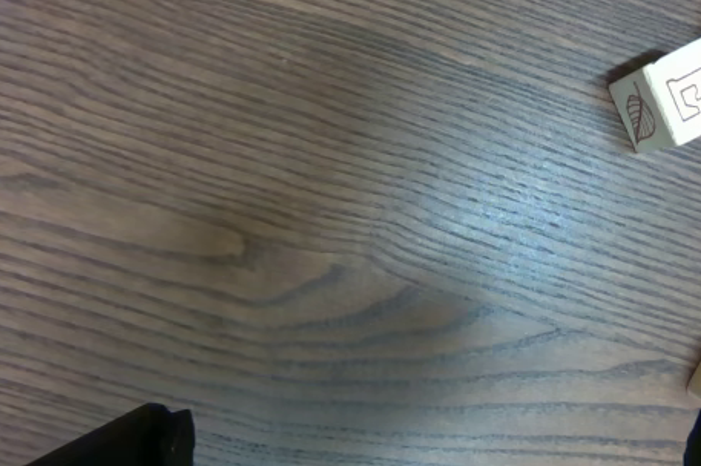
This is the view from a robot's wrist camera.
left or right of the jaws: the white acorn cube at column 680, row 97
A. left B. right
B
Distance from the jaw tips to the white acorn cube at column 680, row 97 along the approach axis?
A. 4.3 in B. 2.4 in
A
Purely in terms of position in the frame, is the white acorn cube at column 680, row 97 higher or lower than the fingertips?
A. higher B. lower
A
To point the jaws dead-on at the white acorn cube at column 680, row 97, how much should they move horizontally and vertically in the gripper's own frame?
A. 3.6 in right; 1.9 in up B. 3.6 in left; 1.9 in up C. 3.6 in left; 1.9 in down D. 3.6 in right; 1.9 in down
A
